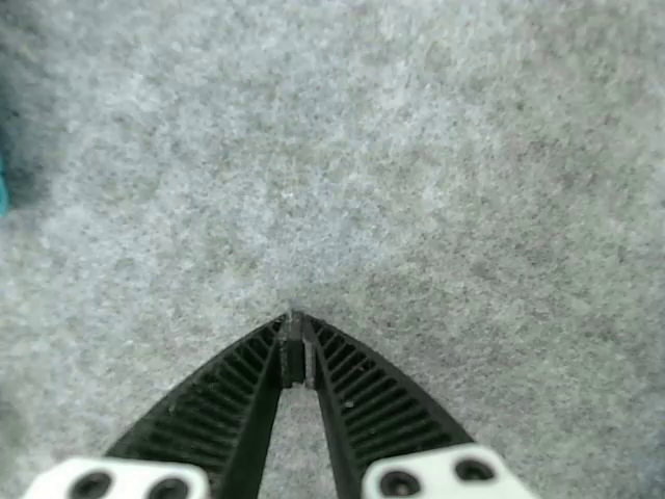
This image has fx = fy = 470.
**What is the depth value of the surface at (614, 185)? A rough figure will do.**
Estimated at 12 cm.

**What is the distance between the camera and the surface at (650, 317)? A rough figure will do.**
I'd say 13 cm.

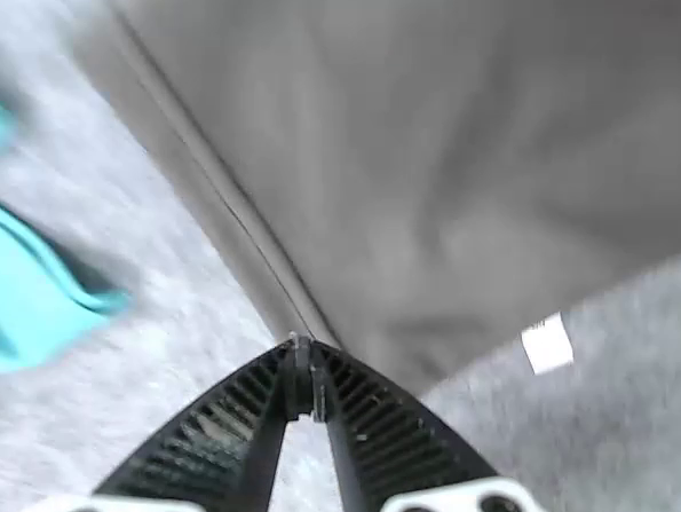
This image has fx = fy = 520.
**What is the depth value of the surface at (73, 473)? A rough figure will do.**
Estimated at 24 cm.

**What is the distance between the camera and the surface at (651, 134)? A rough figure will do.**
I'd say 19 cm.

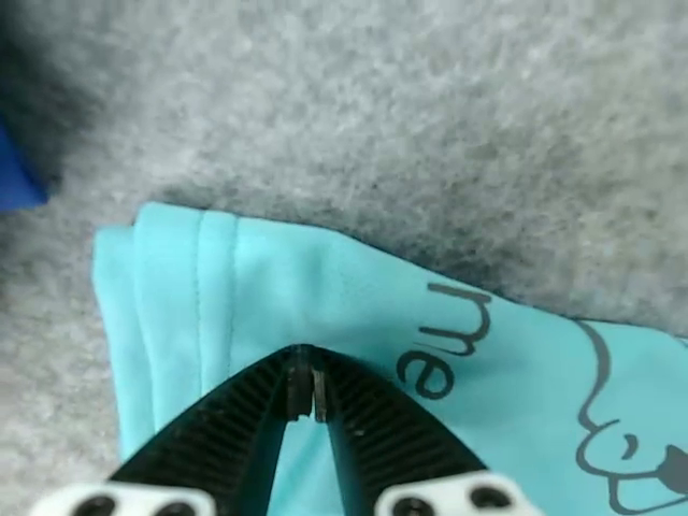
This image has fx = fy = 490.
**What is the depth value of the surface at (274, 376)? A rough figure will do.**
Estimated at 11 cm.

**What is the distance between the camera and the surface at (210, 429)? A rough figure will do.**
I'd say 9 cm.

